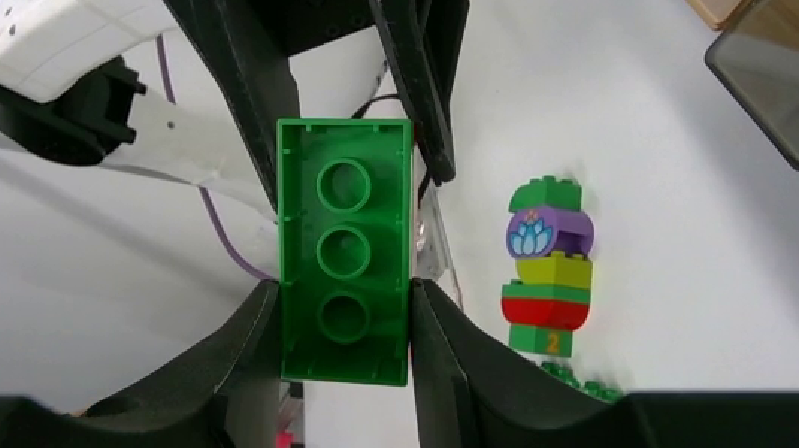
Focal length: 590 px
**Question:** To keep a tool well away from the long green lego at 345,197, on which side of the green brick at 535,339 should it wait, right or left in the image?
(A) left
(B) right
**Answer:** (B) right

**Question:** From the camera's view, which side of the gripper, right or left, is the same side the green brick at 535,339 is on?
(A) right
(B) left
**Answer:** (A) right

**Question:** Ranked by vertical place in the image, with rank 1 nearest the top edge, which of the green brick at 535,339 or the long green lego at 345,197 has the higher-numbered rank?
(A) the green brick
(B) the long green lego
**Answer:** (A) the green brick

**Question:** Which would a lidar pulse from the camera bounce back from later: the long green lego at 345,197 or the green brick at 535,339?
(A) the long green lego
(B) the green brick
**Answer:** (B) the green brick

